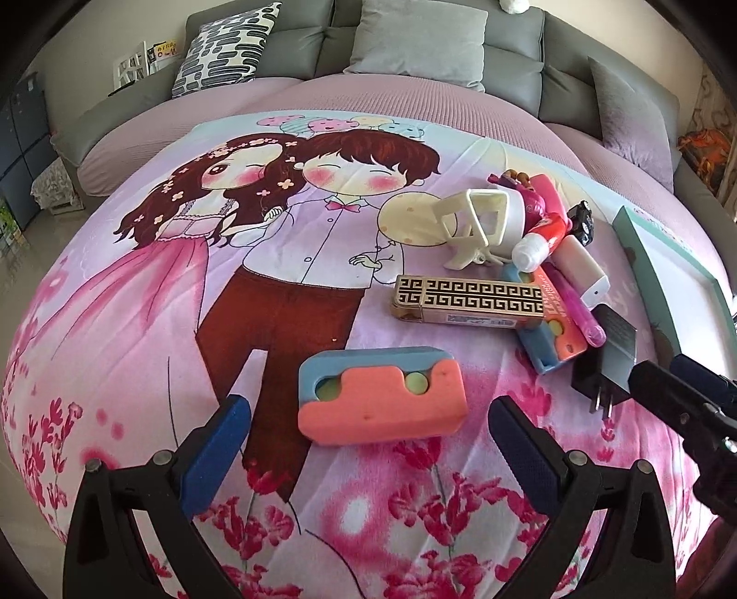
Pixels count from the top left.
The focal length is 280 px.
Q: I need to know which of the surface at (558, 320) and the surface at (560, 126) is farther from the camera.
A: surface at (560, 126)
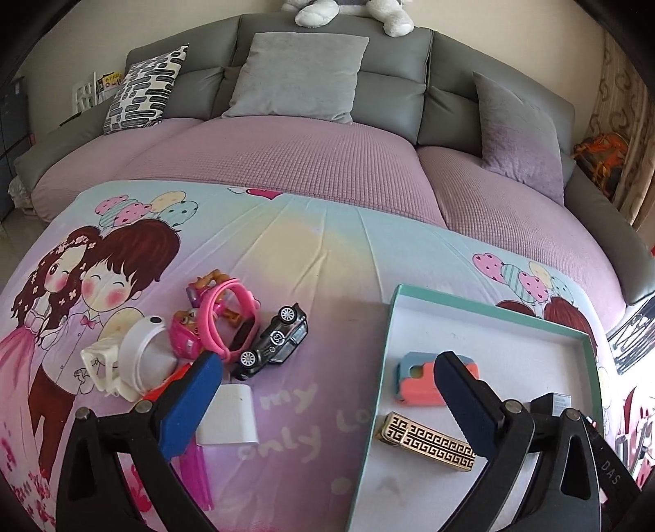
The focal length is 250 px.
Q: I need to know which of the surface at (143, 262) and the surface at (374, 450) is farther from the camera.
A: surface at (143, 262)
